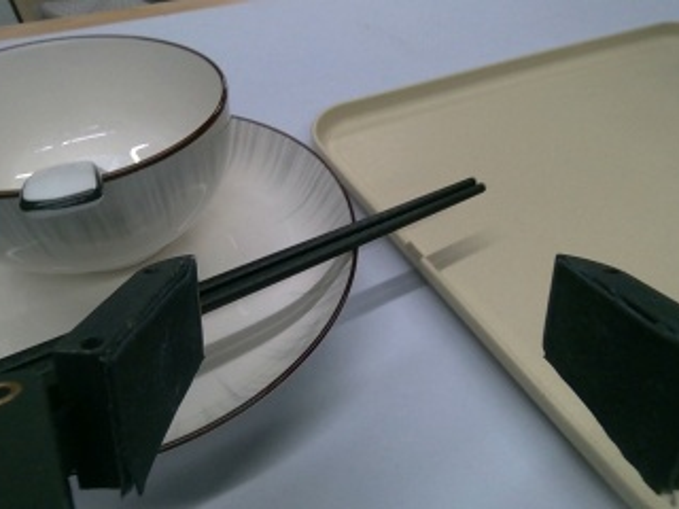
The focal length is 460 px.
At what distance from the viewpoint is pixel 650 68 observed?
1.181 ft

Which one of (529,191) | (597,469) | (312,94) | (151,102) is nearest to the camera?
(597,469)

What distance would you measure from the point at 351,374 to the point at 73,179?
0.374 ft

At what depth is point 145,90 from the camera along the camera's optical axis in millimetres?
207

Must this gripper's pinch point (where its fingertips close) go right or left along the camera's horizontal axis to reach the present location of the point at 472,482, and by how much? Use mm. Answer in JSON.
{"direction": "right", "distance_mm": 37}

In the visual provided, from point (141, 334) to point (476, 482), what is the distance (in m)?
0.126

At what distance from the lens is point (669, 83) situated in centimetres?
34.5

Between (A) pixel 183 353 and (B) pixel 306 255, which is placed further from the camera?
(B) pixel 306 255

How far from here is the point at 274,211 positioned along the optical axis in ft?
0.723

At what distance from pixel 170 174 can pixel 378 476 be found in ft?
0.389

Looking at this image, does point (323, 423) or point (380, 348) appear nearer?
point (323, 423)

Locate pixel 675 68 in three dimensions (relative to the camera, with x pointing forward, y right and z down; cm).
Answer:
(36.2, 26.0, -14.4)

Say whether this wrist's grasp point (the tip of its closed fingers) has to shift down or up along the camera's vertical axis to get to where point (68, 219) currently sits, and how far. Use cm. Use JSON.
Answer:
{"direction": "up", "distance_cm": 1.8}

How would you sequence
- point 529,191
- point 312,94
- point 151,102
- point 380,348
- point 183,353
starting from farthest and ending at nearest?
point 312,94, point 529,191, point 151,102, point 380,348, point 183,353

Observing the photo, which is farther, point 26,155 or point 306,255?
point 26,155

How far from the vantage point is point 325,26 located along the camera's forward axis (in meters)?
0.395

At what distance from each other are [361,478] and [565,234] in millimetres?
154

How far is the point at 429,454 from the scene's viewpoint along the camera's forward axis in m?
0.155

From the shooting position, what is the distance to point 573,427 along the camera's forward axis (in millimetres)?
155

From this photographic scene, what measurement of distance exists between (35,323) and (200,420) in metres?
0.087

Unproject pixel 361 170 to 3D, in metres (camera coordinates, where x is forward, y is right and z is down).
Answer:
(0.255, 0.012, -0.046)

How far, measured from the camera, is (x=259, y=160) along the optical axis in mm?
232

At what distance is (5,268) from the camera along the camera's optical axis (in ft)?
0.626

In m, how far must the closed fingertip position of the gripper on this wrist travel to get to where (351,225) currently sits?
0.063

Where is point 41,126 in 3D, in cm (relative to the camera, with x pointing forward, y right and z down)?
(19.3, -12.9, -5.5)

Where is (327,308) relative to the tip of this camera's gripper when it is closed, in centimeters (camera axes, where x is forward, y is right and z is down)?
(4.8, -1.0, 1.1)

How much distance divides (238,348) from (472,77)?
25.4 cm
